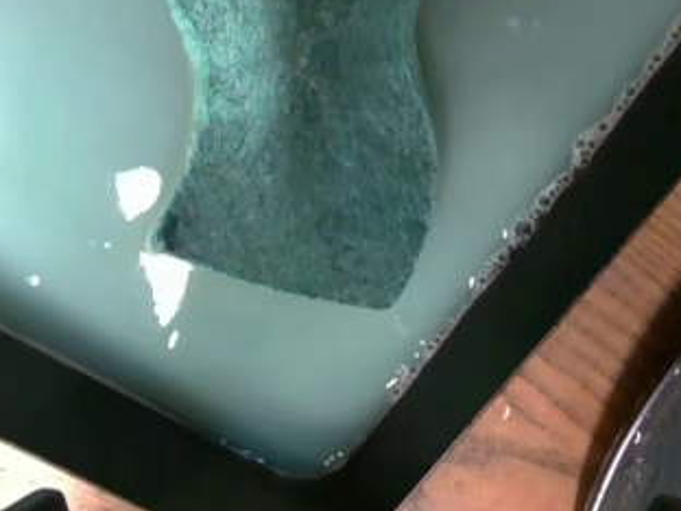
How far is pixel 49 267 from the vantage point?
0.209 m

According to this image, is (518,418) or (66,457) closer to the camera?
(66,457)

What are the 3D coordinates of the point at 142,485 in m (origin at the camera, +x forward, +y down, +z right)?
(0.207, 0.068, -0.058)

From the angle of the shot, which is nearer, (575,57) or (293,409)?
(575,57)

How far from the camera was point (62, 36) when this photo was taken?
185mm

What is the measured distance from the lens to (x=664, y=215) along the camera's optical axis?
20.6cm

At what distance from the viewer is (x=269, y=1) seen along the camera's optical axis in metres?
0.162

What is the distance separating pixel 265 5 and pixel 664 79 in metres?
0.104

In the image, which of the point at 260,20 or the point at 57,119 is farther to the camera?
the point at 57,119

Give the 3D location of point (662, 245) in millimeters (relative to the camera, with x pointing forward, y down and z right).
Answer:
(210, -3, 96)

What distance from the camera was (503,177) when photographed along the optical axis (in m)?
0.198

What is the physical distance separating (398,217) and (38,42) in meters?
0.103

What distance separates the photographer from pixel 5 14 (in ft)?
0.601

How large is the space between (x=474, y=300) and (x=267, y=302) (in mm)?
62

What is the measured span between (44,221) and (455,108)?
0.119 m

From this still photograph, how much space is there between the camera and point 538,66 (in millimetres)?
186

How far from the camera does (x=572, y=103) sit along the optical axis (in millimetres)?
190

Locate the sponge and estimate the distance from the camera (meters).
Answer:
(308,86), 0.166 meters
